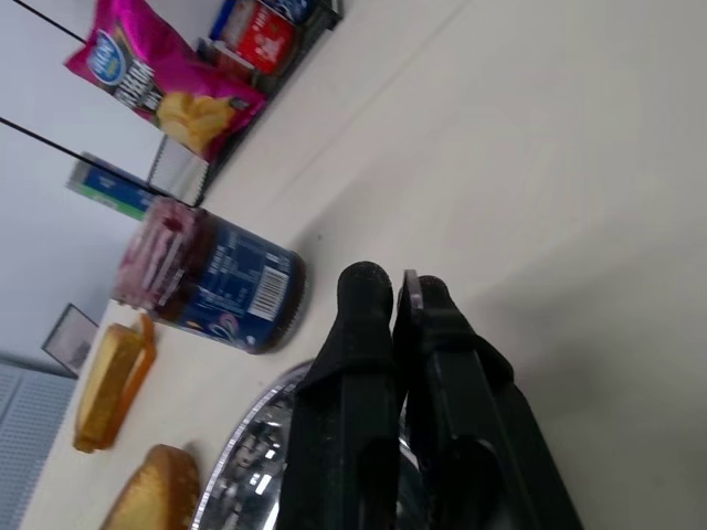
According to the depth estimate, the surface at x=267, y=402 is 0.17 meters from the camera.
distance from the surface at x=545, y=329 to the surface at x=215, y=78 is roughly 0.46 meters
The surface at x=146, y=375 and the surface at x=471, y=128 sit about 0.39 meters from each other.
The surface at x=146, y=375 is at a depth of 0.42 meters.
